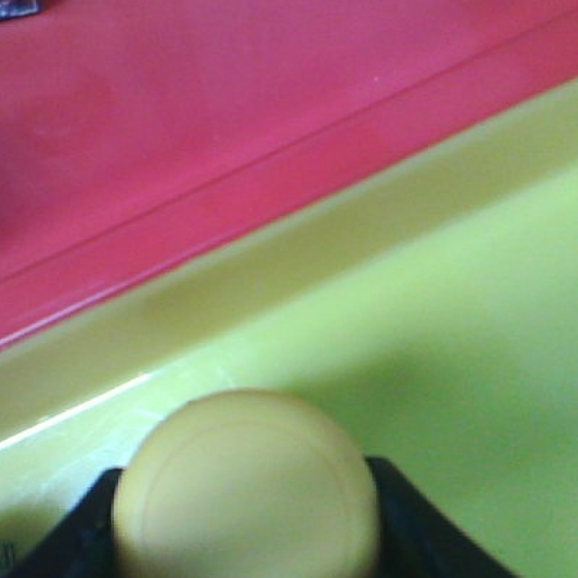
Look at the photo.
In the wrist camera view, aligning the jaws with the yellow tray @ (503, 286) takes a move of 6.2 centimetres to the right and 1.8 centimetres up.
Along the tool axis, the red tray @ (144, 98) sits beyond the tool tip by 10.2 centimetres.
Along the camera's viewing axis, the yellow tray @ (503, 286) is 17.7 centimetres out.
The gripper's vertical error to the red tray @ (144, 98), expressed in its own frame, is 6.1 centimetres up.
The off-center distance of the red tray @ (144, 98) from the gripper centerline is 2.9 centimetres to the left.
